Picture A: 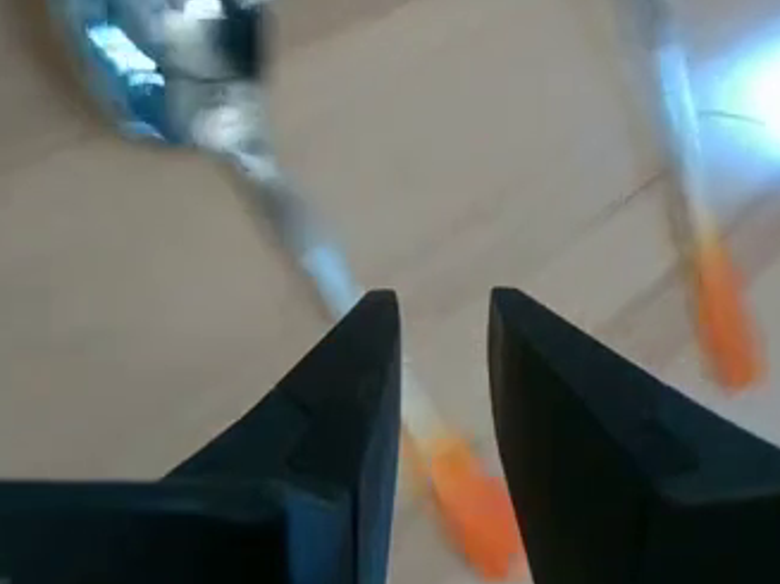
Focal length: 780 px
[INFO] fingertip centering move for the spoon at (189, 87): 3.9 centimeters to the left; 2.7 centimeters up
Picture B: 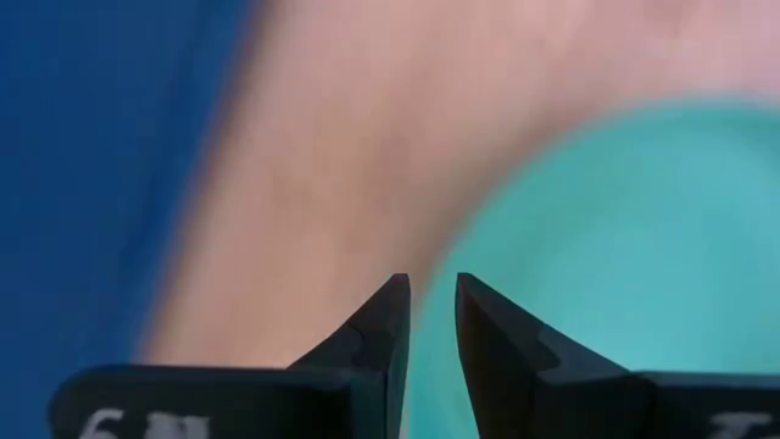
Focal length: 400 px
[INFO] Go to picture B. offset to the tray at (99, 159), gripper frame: 13.6 centimeters to the left; 2.5 centimeters up; 6.9 centimeters forward
